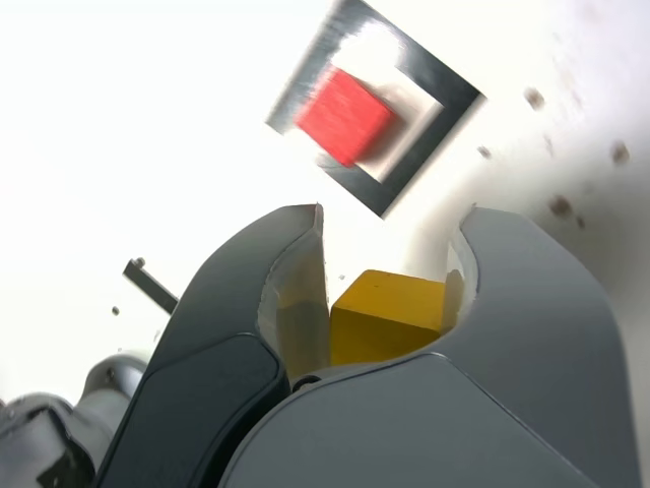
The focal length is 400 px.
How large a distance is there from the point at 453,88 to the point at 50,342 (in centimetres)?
44.9

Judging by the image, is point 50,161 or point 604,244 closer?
point 604,244

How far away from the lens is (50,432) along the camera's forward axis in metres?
0.31

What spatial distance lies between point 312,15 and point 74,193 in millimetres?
255

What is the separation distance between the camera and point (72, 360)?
408 mm

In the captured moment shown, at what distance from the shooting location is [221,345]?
0.243ft

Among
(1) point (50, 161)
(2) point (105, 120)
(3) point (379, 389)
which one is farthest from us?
(1) point (50, 161)

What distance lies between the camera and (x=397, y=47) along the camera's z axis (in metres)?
0.24

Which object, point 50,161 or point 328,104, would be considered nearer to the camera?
point 328,104

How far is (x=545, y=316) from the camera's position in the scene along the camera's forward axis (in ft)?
0.22

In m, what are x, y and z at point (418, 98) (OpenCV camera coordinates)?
(0.060, -0.090, 0.243)

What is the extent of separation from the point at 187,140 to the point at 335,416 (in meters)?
0.28

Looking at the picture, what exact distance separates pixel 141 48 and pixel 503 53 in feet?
0.82

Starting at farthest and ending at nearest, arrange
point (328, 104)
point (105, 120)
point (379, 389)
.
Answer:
point (105, 120), point (328, 104), point (379, 389)

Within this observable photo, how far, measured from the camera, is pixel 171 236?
0.33 m

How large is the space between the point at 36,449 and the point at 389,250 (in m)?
0.31

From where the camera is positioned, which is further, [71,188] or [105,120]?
[71,188]

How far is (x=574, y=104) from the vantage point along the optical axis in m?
0.22

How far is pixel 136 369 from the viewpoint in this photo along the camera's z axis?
368 mm

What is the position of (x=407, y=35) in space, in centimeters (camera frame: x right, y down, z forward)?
(5.1, -12.5, 23.6)

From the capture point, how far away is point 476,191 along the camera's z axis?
0.809 feet

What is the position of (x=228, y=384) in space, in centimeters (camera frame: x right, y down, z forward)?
(-1.6, 2.4, 6.7)

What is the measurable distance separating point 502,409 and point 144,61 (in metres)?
0.33
